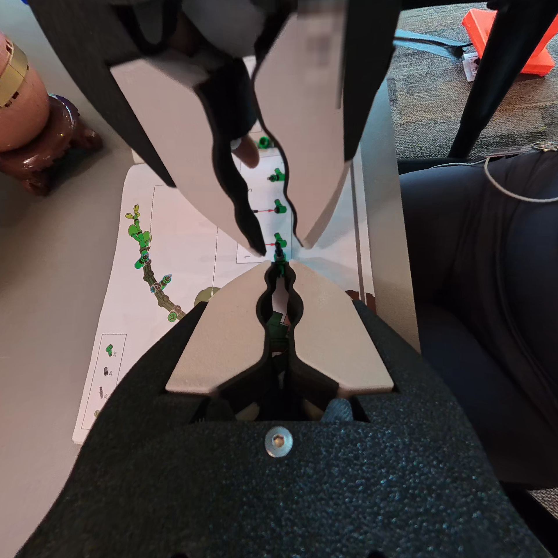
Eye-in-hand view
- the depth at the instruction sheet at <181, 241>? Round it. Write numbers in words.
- sixteen centimetres
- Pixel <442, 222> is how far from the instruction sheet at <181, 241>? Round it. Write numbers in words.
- twenty-seven centimetres
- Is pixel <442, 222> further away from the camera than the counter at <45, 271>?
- yes
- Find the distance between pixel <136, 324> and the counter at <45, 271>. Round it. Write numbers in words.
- nine centimetres
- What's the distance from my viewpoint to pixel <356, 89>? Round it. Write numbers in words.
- seven centimetres
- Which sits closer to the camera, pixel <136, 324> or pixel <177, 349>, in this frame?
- pixel <177, 349>
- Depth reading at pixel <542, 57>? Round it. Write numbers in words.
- eighty-nine centimetres
